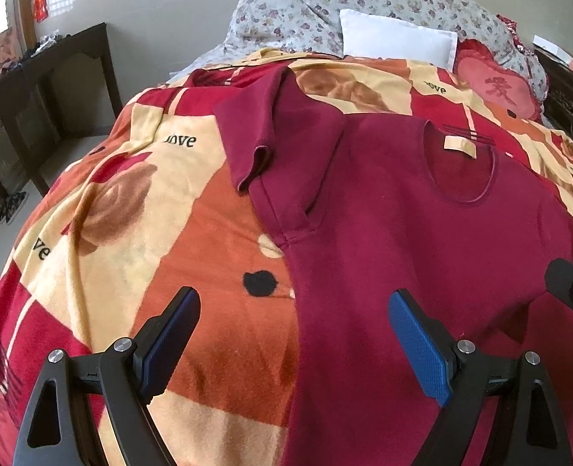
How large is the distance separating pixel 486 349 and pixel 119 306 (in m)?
0.299

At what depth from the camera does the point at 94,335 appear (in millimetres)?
164

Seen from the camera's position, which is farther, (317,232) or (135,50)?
(135,50)

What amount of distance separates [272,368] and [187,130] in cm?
30.3

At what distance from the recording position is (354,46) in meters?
0.648

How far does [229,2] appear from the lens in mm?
863

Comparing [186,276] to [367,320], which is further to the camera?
[186,276]

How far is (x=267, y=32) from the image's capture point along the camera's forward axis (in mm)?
721

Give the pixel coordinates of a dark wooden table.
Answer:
[37, 86]

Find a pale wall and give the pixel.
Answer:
(195, 0)

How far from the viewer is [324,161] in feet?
0.807

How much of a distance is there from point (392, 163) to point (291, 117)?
11.9 centimetres

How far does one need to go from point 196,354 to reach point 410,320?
6.04 inches

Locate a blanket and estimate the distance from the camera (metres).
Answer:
(135, 210), 0.237 metres

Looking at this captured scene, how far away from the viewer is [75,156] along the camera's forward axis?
1.367m

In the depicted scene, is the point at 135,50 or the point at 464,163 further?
the point at 135,50

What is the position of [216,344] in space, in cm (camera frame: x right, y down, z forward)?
(-5.3, 8.3, 18.0)

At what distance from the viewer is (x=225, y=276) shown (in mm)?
213

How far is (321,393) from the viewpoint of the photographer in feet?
0.494

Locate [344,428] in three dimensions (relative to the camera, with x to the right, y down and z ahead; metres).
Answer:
(0.036, 0.127, 0.133)
